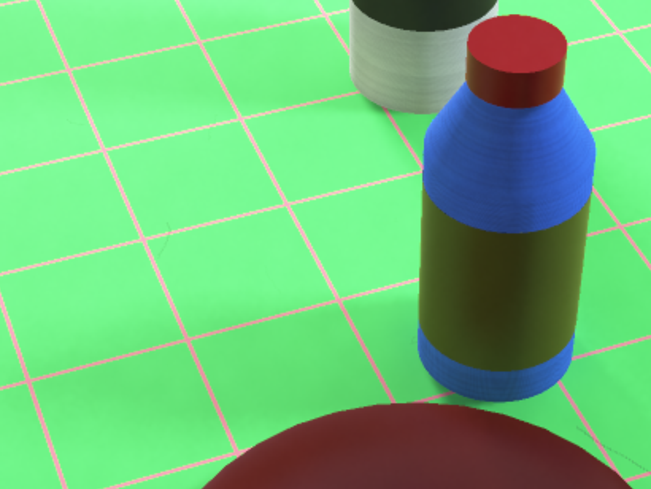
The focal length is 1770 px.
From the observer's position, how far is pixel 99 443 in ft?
1.917

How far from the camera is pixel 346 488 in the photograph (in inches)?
21.95

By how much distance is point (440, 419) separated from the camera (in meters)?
0.572

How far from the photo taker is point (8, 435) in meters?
0.588
